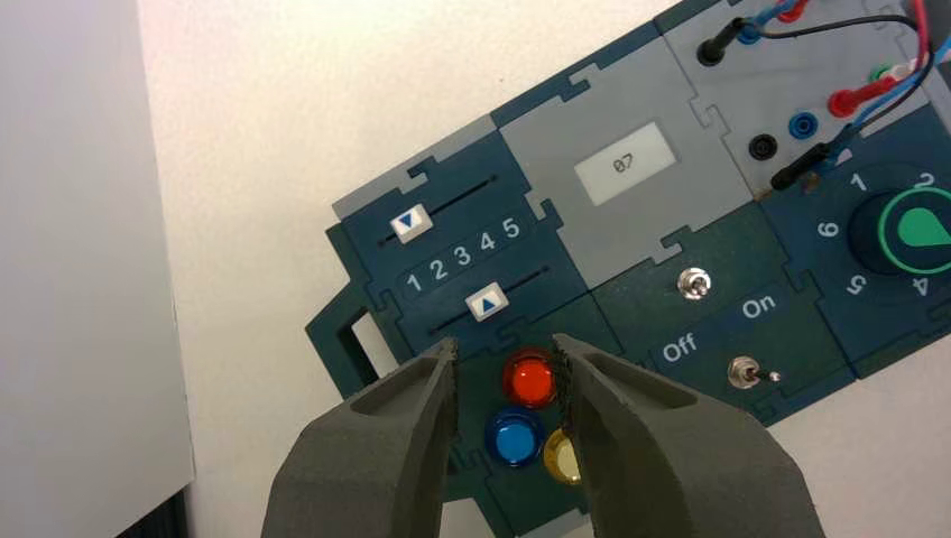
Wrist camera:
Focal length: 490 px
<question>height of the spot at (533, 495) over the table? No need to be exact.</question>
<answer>87 mm.</answer>
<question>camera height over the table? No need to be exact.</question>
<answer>350 mm.</answer>
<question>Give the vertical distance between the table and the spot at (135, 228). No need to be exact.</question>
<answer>29 mm.</answer>
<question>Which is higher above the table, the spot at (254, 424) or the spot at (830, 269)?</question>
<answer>The spot at (830, 269).</answer>
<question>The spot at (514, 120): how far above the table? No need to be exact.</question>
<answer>87 mm.</answer>
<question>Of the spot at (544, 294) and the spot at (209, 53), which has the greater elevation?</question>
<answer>The spot at (544, 294).</answer>
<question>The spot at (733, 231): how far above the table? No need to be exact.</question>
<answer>87 mm.</answer>
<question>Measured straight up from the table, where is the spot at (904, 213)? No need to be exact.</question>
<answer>108 mm.</answer>
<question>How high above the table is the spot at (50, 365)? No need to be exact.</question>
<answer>105 mm.</answer>
